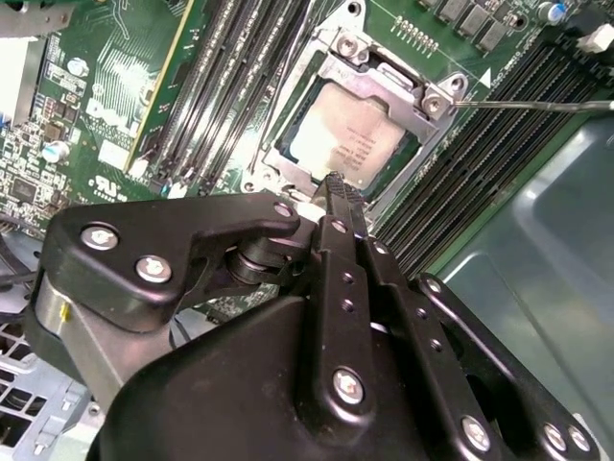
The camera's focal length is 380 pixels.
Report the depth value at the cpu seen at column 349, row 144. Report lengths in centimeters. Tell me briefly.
I'd say 17.6 centimeters.
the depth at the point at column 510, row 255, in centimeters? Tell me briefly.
It's 18.3 centimeters away.
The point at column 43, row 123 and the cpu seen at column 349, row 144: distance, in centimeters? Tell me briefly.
Somewhere around 14.8 centimeters.
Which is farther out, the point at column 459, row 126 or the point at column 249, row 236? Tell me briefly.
Farther: the point at column 459, row 126
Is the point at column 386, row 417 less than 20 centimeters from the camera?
yes
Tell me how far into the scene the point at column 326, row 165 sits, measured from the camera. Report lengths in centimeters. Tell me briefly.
It's roughly 18.2 centimeters from the lens.
